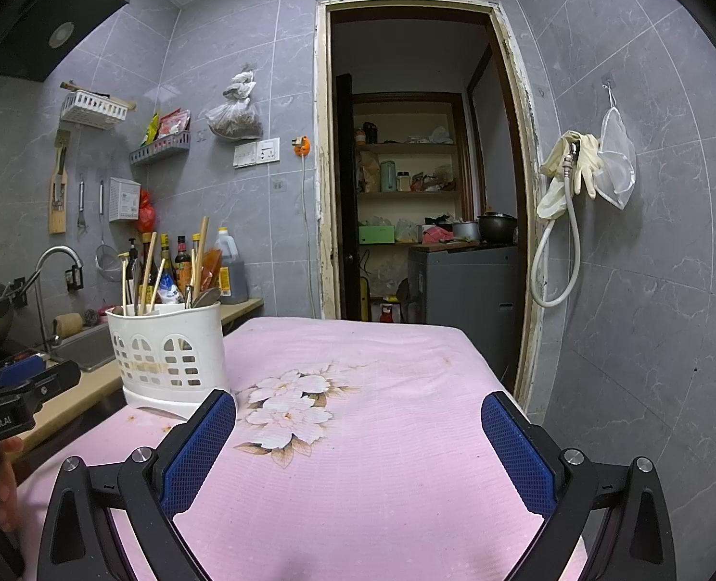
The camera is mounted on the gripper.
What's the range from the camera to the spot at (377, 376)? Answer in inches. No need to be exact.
approximately 15 inches

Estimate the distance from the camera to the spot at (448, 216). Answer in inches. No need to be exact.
approximately 81 inches

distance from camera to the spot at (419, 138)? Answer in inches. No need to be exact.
approximately 80 inches

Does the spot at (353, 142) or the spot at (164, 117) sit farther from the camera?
the spot at (353, 142)

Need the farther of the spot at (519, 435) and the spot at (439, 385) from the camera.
the spot at (439, 385)

